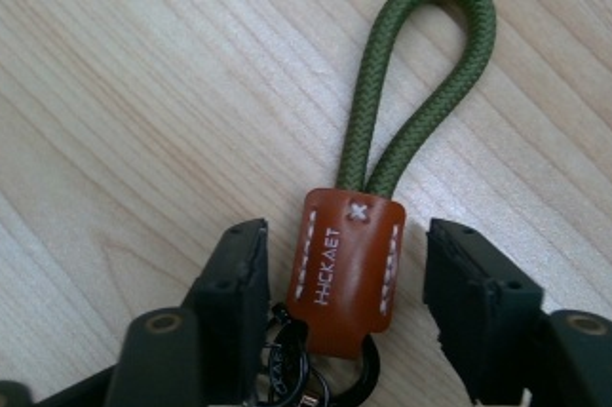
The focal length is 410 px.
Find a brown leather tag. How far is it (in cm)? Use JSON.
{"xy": [350, 229], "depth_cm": 9.8}
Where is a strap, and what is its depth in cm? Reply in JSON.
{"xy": [451, 90], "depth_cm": 10.6}
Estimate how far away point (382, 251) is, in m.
0.099
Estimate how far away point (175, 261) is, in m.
0.111
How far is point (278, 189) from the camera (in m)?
0.112
